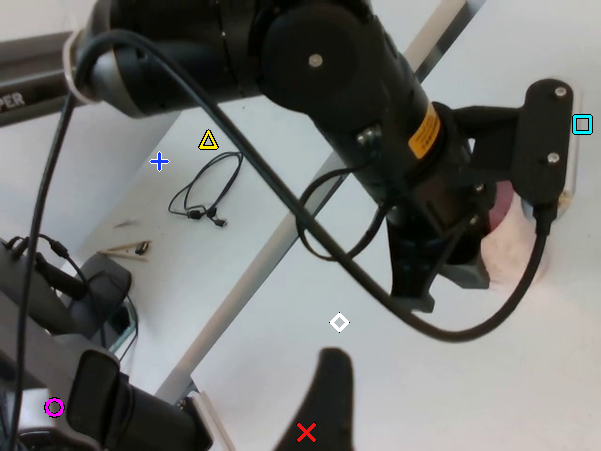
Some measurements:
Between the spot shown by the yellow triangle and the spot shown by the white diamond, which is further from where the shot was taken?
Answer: the spot shown by the yellow triangle
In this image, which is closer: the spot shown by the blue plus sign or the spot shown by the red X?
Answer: the spot shown by the red X
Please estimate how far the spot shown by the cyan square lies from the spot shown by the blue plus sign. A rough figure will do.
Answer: 89 centimeters
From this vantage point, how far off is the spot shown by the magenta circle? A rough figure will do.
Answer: 47 centimeters
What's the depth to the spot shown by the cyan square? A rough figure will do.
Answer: 51 centimeters
